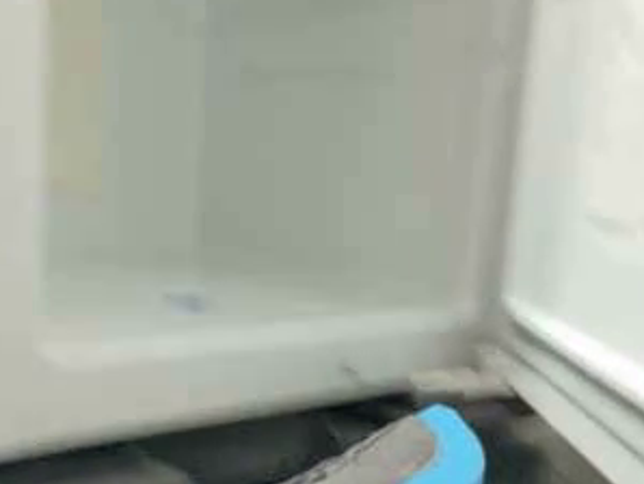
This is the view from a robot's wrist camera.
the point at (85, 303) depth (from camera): 46 centimetres
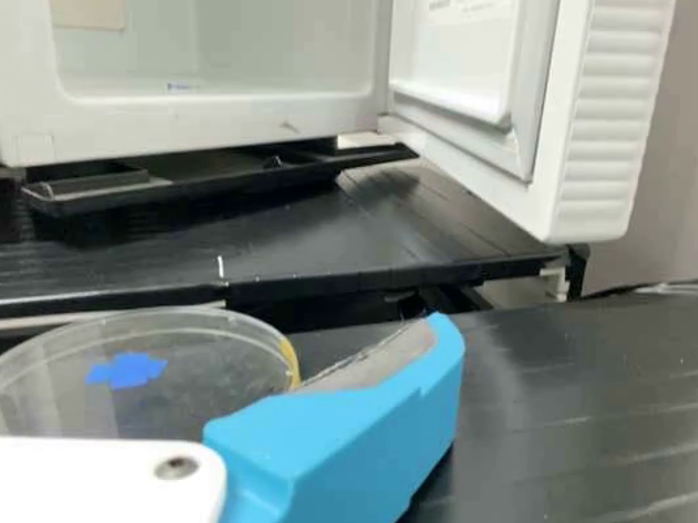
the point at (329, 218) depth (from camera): 37 centimetres
